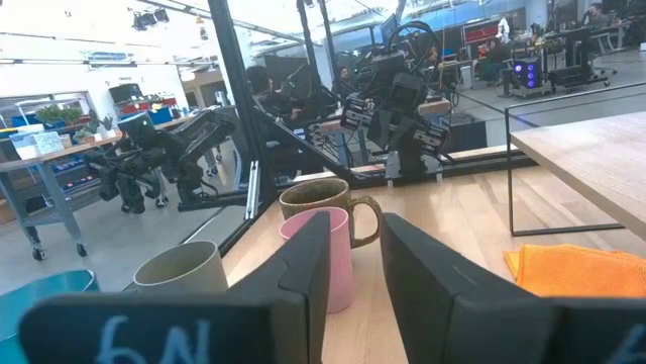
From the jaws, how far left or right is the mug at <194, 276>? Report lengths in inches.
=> Left 4.9 in.
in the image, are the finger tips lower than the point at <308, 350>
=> No.
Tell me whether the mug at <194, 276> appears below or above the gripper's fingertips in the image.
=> Below.
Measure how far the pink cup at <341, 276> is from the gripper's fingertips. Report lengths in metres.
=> Approximately 0.287 m.
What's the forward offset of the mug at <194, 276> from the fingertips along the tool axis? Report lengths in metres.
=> Approximately 0.149 m.
